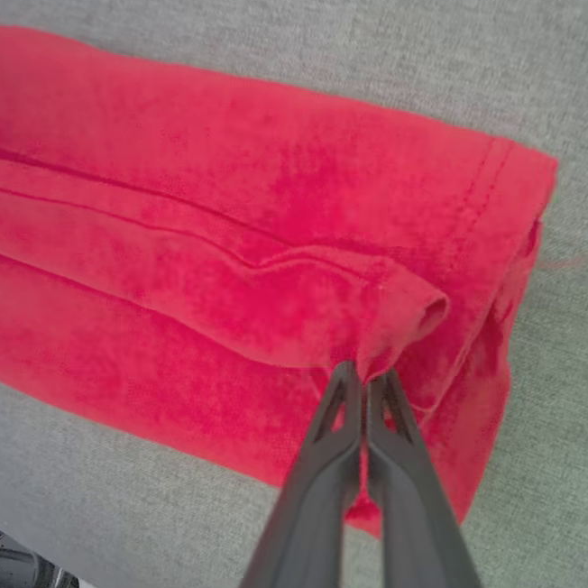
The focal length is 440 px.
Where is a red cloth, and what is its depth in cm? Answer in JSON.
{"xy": [152, 232], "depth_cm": 13.0}
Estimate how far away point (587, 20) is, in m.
0.123
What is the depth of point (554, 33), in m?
0.125
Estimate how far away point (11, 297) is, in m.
0.152
